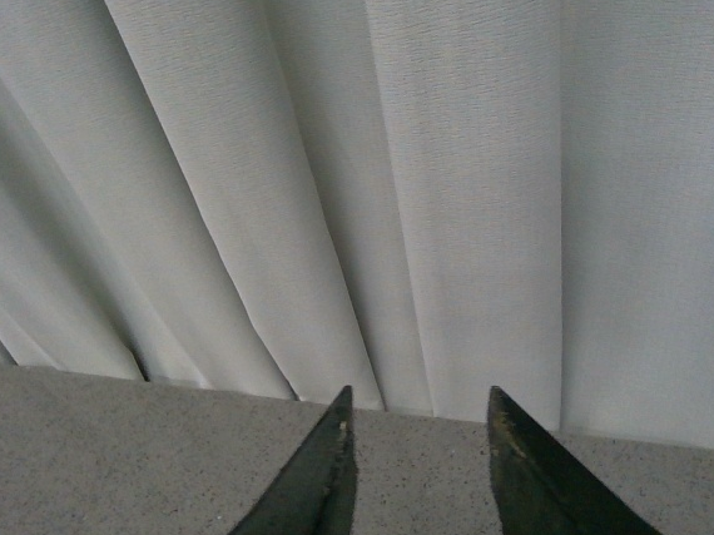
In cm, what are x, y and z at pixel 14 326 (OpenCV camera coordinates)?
(-35.9, 6.2, 52.6)

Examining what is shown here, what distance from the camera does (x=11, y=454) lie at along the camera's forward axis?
0.483 m

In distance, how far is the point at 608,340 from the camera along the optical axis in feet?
1.067

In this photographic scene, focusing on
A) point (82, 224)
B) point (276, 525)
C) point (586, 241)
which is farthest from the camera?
point (82, 224)

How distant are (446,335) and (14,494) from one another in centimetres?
41.6

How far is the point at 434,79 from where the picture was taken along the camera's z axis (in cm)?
21.9

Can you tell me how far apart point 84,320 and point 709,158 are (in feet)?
1.679

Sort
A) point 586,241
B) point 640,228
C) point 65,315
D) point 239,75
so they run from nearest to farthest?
point 239,75 < point 640,228 < point 586,241 < point 65,315

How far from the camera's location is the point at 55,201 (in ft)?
1.346

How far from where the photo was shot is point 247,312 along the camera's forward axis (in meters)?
0.366

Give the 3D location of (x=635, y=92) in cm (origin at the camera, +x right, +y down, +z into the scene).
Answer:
(13.3, -8.4, 23.5)

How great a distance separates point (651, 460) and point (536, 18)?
30.0 centimetres

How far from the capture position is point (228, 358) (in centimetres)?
44.2

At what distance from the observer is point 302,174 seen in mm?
298

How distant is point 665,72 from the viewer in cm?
22.4

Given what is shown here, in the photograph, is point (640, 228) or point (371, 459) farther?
point (371, 459)

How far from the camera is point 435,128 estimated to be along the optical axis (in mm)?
233

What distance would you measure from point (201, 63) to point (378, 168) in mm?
107

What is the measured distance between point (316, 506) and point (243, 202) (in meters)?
0.239

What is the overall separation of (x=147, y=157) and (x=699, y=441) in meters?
0.415

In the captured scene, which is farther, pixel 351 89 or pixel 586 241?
pixel 586 241

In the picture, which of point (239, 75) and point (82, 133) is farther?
point (82, 133)

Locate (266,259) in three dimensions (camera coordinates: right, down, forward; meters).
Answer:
(-0.057, -0.005, 0.319)
